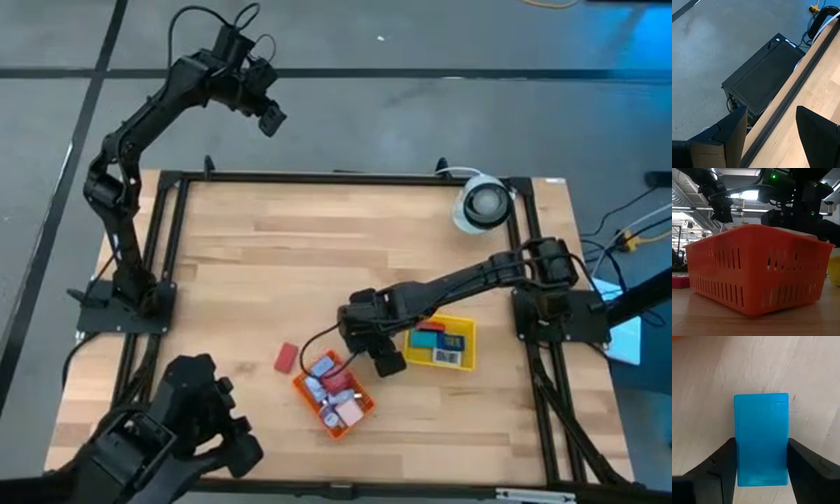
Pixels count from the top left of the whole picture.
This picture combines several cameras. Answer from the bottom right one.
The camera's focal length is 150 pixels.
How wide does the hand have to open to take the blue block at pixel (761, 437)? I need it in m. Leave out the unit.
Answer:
0.034
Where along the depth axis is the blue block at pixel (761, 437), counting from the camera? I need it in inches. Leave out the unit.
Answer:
3.8
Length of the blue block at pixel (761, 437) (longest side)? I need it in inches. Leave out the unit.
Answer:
2.4
